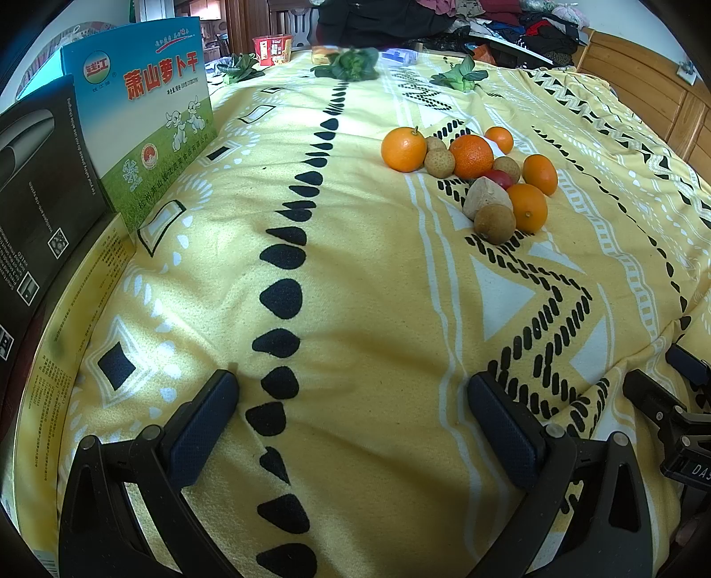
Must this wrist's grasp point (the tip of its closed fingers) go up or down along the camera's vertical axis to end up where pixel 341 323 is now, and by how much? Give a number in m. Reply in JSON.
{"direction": "up", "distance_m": 0.024}

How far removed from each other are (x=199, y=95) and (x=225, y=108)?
0.115 metres

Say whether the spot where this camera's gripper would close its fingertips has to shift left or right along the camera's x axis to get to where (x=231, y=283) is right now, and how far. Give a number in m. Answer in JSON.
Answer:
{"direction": "left", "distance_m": 0.052}

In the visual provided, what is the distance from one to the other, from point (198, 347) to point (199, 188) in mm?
114

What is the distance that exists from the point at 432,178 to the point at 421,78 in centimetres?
51.3

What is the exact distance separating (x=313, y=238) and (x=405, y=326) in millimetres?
55

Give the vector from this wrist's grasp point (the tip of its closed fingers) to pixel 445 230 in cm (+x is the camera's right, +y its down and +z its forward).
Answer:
(5.1, -7.1, 1.4)

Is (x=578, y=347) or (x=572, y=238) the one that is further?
(x=572, y=238)

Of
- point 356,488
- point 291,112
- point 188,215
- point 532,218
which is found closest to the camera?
point 356,488

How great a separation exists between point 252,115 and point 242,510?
34.1 centimetres

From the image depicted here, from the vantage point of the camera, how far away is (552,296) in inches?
4.45

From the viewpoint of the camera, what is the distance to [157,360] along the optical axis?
0.293 feet

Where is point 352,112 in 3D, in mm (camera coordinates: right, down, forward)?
(-3, -192, 241)

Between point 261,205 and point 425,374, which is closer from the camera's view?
point 425,374

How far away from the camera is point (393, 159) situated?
186 millimetres

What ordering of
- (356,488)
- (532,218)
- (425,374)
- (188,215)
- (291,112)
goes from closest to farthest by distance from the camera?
(356,488)
(425,374)
(188,215)
(532,218)
(291,112)

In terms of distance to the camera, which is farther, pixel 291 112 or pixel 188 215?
pixel 291 112

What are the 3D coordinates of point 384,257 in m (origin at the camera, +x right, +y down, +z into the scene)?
(0.013, -0.018, 0.124)

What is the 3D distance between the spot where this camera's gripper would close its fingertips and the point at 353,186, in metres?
0.108

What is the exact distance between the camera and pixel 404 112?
23.1cm

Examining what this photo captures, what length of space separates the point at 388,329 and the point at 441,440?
0.152 feet

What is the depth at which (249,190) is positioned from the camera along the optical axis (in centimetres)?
14.4

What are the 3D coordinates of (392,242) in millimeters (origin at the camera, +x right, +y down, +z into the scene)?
(18, -26, 131)

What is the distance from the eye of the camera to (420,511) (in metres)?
0.063

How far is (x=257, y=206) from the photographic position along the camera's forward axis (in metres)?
0.132

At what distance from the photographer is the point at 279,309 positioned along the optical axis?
4.04 inches

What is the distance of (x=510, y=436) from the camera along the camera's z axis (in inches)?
2.55
